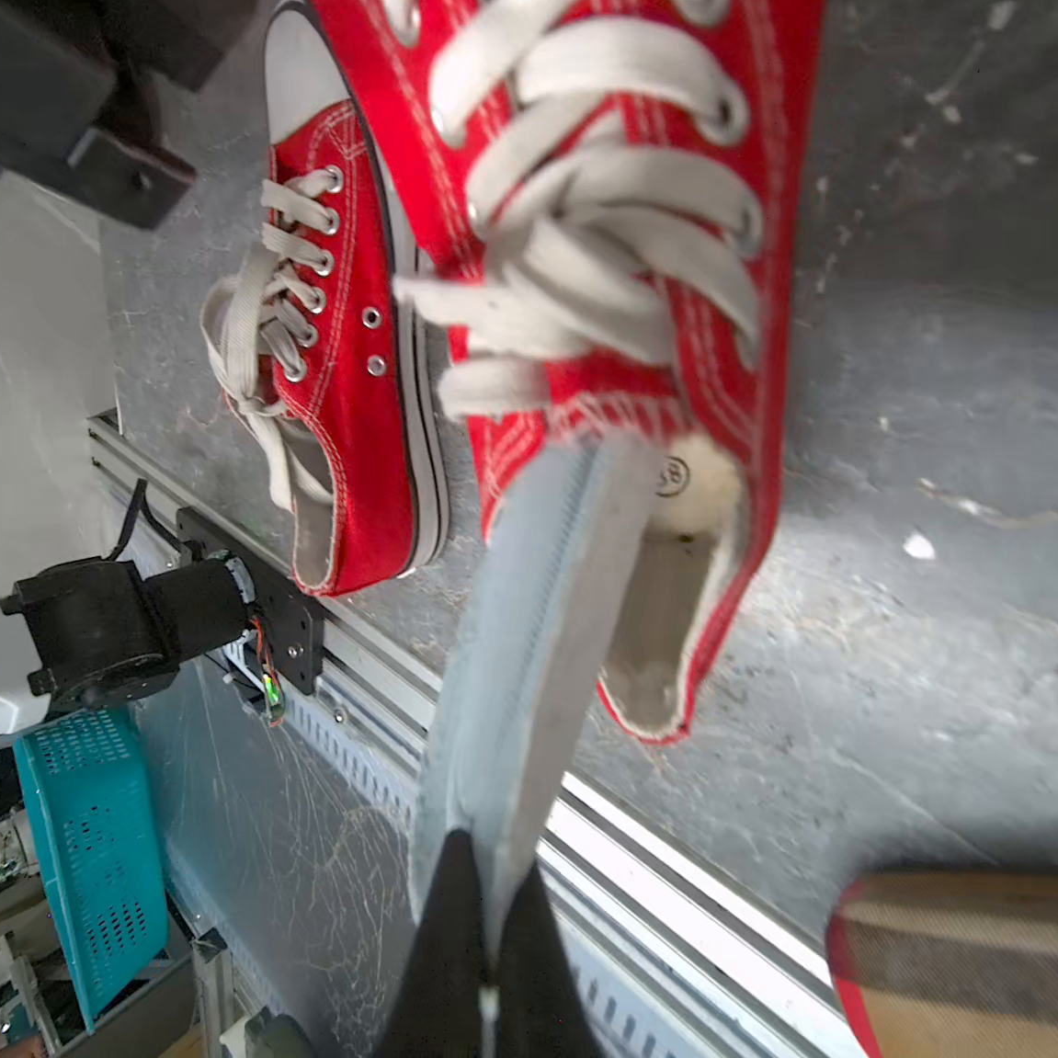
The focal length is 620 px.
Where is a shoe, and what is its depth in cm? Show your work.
Pixel: (313, 343)
Edges: (202, 309), (390, 285)
Size in pixels = √((390 − 202)² + (309 − 285)²) = 190 px
Physical size ≈ 8.4 cm
Depth = focal length × physical size ÷ size in pixels = 620 × 8.4 ÷ 190 = 27.4 cm
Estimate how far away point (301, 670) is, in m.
0.445
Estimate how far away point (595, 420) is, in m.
0.091
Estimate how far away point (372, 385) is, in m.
0.275
